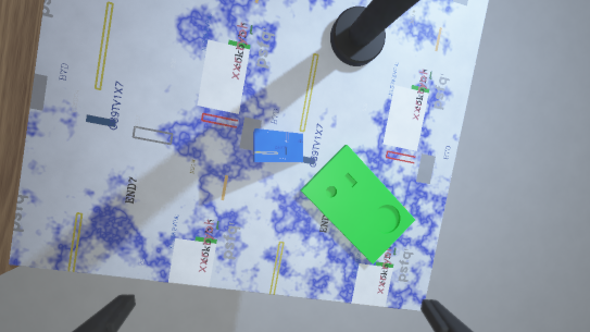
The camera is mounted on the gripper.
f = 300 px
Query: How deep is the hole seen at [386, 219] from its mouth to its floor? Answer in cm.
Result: 0.6
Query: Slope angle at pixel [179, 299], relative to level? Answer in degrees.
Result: 0
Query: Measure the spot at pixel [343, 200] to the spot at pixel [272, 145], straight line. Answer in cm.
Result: 16.0
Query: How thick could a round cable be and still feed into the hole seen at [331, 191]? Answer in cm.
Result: 2.0
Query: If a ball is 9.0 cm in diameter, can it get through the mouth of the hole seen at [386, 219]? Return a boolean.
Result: False
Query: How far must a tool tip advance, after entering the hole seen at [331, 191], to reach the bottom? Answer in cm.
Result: 0.8
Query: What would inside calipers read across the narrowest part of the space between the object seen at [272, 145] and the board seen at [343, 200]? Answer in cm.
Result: 3.0
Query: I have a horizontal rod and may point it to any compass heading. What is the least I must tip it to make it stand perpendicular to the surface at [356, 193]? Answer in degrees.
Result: 89
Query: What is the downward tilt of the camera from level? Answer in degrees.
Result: 80
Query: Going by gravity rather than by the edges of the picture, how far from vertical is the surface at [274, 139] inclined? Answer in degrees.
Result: 49
